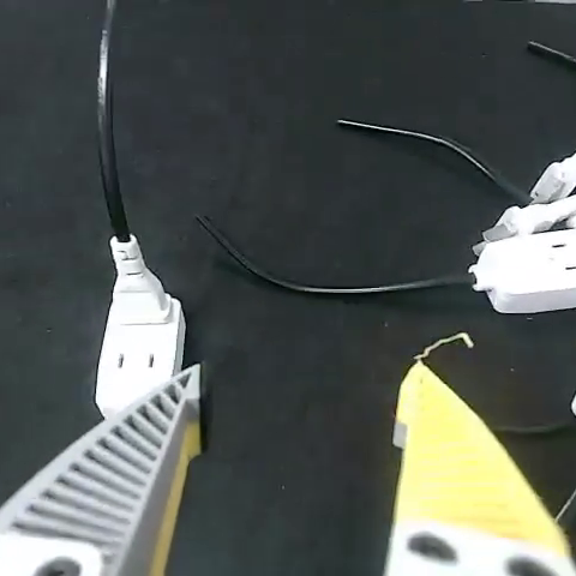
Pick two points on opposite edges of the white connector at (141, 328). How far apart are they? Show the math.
Physical size ≈ 3.1 cm
Opposite edges: (107, 325), (184, 333)
Size in pixels = √((184 − 107)² + (333 − 325)²) = 77 px
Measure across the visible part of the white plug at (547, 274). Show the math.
Physical size ≈ 3.2 cm
Opposite edges: (542, 234), (552, 310)
Size in pixels = √((552 − 542)² + (310 − 234)²) = 77 px
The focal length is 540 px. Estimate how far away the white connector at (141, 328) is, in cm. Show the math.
Depth = focal length × physical size ÷ size in pixels = 540 × 3.1 ÷ 77 = 21.7 cm
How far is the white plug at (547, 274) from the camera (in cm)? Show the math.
Depth = focal length × physical size ÷ size in pixels = 540 × 3.2 ÷ 77 = 22.4 cm
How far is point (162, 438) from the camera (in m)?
0.101
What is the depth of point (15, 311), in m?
0.247
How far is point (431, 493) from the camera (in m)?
0.087
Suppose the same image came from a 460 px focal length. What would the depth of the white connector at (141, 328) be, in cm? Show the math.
Depth = focal length × physical size ÷ size in pixels = 460 × 3.1 ÷ 77 = 18.5 cm
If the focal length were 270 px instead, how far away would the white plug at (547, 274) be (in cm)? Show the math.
Depth = focal length × physical size ÷ size in pixels = 270 × 3.2 ÷ 77 = 11.2 cm
